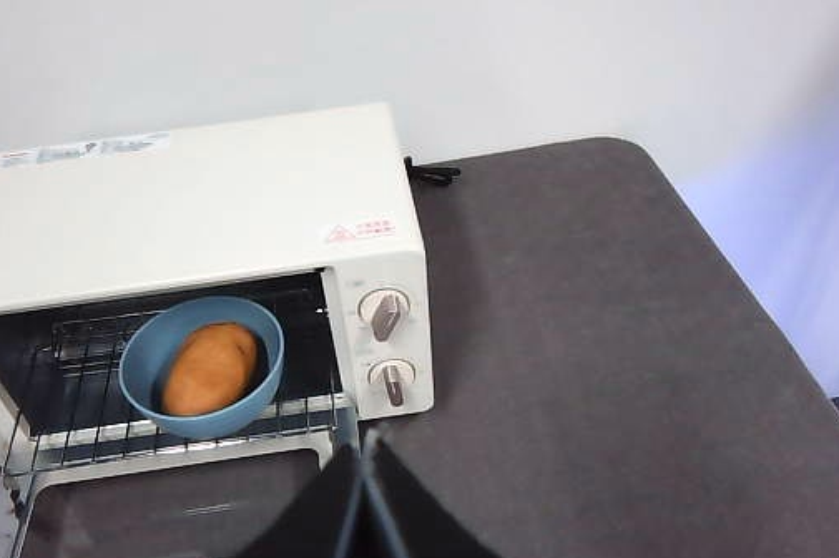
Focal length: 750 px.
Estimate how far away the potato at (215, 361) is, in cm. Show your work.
Physical size: about 7.4 cm
Edges: (194, 413), (231, 322)
Size in the image = sqrt((231 - 194)^2 + (413 - 322)^2) = 98 px
Depth = focal length * physical size / size in the image = 750 * 7.4 / 98 = 56.6 cm
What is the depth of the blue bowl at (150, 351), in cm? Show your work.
Physical size: about 11.0 cm
Edges: (201, 299), (201, 439)
Size in the image = 439 - 299 = 140 px
Depth = focal length * physical size / size in the image = 750 * 11.0 / 140 = 58.9 cm
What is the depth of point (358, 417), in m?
0.63
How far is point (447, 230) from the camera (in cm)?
84.3
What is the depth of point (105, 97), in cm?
82.6
